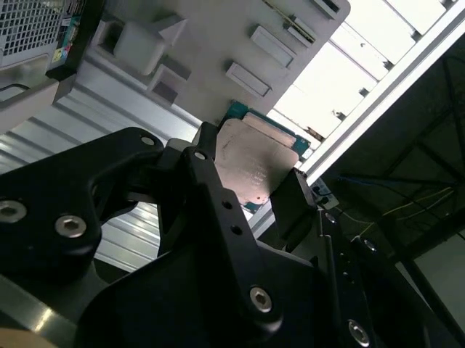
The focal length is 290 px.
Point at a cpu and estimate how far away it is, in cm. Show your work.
Position in the image: (256, 155)
Edge pixels: (218, 130), (282, 180)
Size in the image = √((282 − 218)² + (180 − 130)²) = 81 px
True size ≈ 4.4 cm
Depth = focal length × true size ÷ size in the image = 290 × 4.4 ÷ 81 = 15.8 cm
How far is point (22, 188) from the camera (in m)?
0.07
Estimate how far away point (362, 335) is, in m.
0.07
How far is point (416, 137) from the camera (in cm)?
125.1
